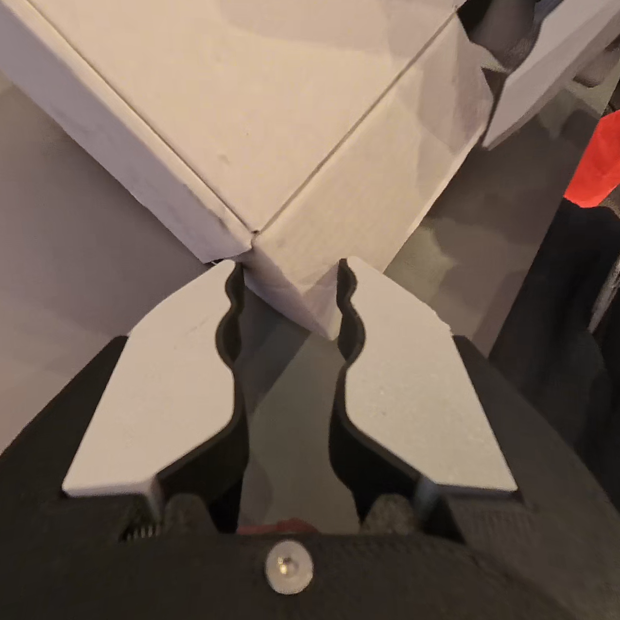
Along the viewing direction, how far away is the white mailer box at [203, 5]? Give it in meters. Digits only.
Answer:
0.111
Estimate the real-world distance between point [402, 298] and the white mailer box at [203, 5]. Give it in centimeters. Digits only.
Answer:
10.4
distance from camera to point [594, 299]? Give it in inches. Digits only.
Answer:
9.3
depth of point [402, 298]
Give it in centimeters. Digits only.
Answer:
10.6
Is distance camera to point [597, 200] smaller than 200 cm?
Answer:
Yes.
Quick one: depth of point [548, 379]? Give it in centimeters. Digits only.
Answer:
21.6
